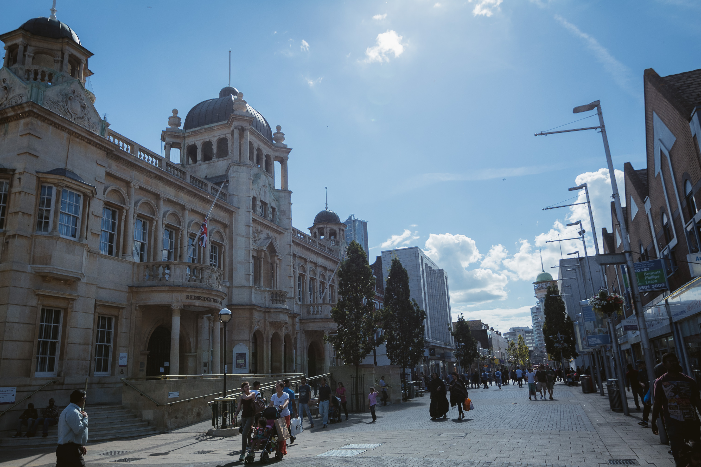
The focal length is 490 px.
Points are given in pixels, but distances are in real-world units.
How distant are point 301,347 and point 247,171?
14163 mm

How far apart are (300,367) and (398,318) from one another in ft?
27.2

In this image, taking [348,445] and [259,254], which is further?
[259,254]

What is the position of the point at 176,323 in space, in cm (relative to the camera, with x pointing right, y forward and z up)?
(-801, 2227, -415)

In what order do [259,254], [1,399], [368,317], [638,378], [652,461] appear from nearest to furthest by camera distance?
1. [652,461]
2. [1,399]
3. [638,378]
4. [368,317]
5. [259,254]

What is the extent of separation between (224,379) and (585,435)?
12.0 metres

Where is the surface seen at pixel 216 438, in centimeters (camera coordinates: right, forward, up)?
(-445, 1608, -681)

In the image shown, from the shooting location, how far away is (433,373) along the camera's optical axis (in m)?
20.6

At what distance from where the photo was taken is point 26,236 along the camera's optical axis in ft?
56.9

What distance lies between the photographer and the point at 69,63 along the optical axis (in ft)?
70.0

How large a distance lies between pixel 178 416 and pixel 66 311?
5.85 metres

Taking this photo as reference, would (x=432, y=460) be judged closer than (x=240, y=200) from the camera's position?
Yes

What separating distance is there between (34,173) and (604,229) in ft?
142

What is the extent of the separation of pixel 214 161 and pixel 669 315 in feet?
89.3

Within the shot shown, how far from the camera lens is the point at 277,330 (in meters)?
31.8

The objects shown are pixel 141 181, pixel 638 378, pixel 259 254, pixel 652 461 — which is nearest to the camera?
pixel 652 461

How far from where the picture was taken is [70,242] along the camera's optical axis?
18.4 m

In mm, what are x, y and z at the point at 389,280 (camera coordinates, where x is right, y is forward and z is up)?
(3058, 37781, -3638)

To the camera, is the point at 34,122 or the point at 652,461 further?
the point at 34,122

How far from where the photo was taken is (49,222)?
18.0 metres

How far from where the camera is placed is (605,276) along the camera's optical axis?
36.2 meters

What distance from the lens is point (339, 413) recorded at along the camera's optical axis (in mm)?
20250

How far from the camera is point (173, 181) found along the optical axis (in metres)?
25.3
